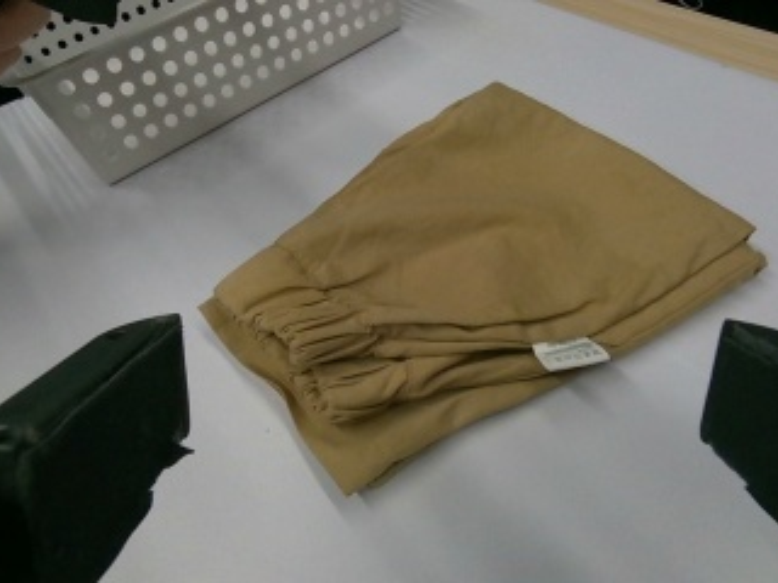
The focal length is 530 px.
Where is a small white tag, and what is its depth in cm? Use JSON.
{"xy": [570, 355], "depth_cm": 21.0}
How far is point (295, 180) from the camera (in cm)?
33.6
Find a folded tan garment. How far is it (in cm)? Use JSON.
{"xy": [485, 256], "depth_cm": 24.9}
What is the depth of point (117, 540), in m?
0.069
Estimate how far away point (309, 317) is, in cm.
21.7
